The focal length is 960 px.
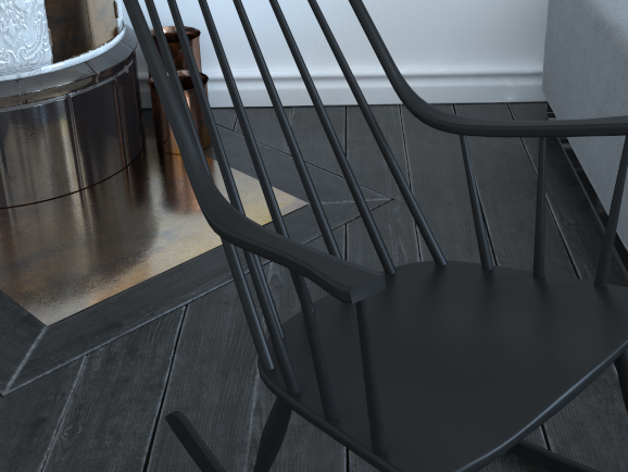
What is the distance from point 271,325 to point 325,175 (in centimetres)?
141

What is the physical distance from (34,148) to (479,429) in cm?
167

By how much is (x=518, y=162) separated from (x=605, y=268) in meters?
1.31

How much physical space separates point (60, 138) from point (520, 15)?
4.71 ft

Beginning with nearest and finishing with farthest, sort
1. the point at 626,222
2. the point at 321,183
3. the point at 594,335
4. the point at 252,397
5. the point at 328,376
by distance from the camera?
the point at 328,376
the point at 594,335
the point at 252,397
the point at 626,222
the point at 321,183

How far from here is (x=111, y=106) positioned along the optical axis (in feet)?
8.49

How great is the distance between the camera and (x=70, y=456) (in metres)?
1.70

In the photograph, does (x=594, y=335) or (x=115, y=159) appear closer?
(x=594, y=335)

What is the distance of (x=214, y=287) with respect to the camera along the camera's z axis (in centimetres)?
215

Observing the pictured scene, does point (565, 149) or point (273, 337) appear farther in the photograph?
point (565, 149)

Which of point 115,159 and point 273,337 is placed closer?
point 273,337

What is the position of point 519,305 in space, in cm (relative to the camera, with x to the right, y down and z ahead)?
(30, 10, 140)

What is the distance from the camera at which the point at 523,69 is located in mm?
2988

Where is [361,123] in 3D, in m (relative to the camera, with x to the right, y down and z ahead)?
(0.15, -0.35, 2.94)

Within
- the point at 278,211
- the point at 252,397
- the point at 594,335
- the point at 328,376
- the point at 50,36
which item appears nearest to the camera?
the point at 328,376

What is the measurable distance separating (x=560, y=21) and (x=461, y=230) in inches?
28.3

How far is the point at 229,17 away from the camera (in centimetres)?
295

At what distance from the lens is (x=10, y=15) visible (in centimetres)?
232

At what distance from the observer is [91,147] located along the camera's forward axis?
2.57 metres

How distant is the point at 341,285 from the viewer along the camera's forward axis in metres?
0.96

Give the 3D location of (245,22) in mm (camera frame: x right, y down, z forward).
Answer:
(-106, -327, 1449)

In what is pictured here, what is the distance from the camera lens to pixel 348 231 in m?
2.35

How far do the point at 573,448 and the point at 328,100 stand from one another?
1.66 meters
